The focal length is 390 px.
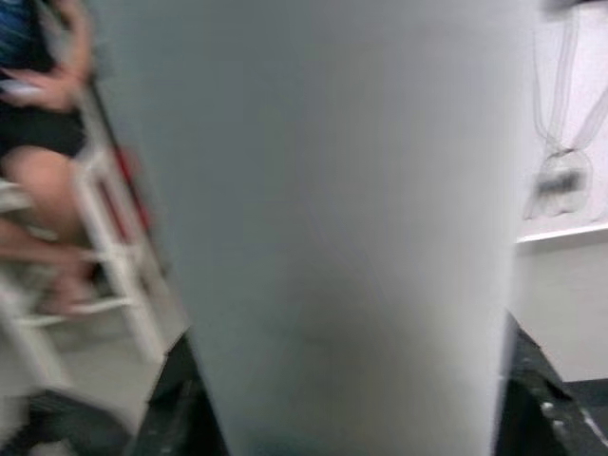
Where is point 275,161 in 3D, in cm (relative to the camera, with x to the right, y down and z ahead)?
(-0.3, -0.7, 4.5)

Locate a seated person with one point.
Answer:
(37, 143)

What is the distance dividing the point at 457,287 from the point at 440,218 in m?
0.010

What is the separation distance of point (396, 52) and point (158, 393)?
0.061 m

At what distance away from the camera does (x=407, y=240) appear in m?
0.047

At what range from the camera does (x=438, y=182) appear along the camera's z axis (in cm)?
4.6

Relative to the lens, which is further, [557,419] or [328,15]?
[557,419]

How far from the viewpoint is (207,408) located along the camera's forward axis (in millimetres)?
65

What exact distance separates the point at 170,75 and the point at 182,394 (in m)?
0.049

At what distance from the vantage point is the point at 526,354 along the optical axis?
0.068 meters

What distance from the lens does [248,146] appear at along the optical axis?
0.045m

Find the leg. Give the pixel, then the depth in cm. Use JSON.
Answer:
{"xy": [324, 229], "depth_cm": 4.6}

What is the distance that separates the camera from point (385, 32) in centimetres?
4.0

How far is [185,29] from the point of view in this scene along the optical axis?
43mm

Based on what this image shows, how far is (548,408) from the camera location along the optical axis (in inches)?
2.39

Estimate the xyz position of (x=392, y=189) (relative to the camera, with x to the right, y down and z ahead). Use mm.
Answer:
(10, -4, 45)
